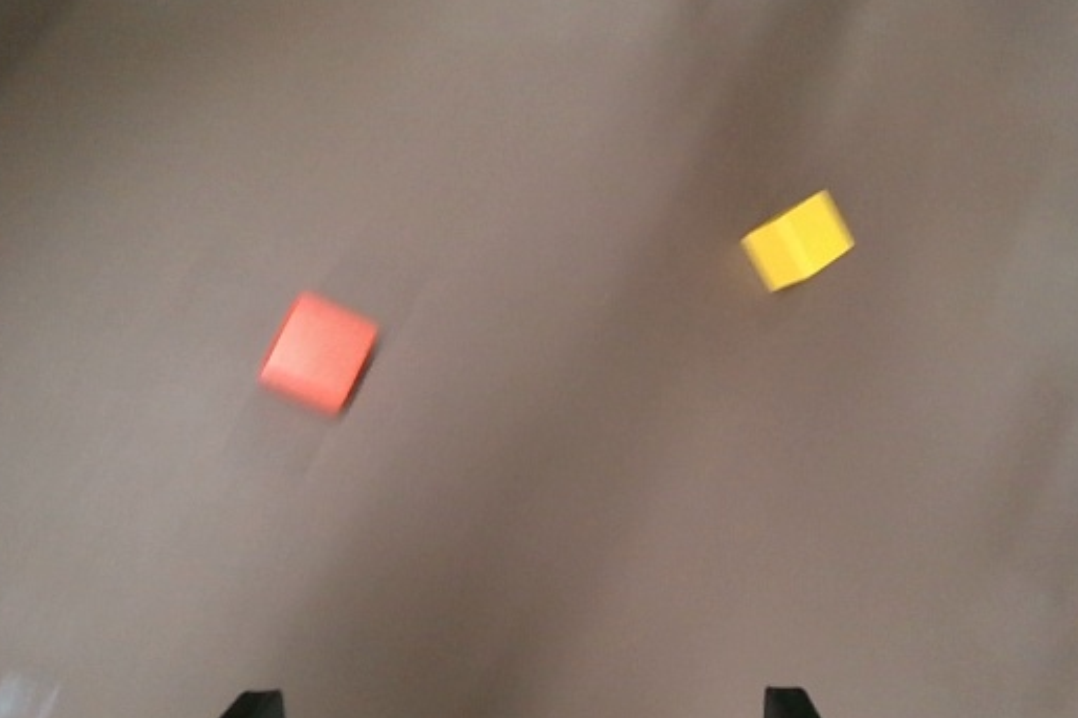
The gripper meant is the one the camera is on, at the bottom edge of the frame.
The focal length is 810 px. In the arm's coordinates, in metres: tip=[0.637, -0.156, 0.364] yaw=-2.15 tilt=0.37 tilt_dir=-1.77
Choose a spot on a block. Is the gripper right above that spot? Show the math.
Block: at (323, 344)
Going straight down, the gripper lands at: (365, 530)
Gap right in the image: about -0.026 m
Gap up in the image: about 0.113 m
Image right, in the arm's axes = (cos(yaw), sin(yaw)) = (cos(-2.15), sin(-2.15)) = (-0.547, -0.837)
Image up, in the arm's axes = (-sin(yaw), cos(yaw)) = (0.837, -0.547)
Move = gap right * image right + gap up * image up = -0.026 * (-0.547, -0.837) + 0.113 * (0.837, -0.547) = (0.109, -0.040) m
New position = tip + move = (0.637, -0.156) + (0.109, -0.040) = (0.746, -0.196) m
Length of the move = sqrt(0.109^2 + (-0.040)^2) = 0.116 m
Lined up (within 0.02 m)? 0.116 >= 0.02, so no
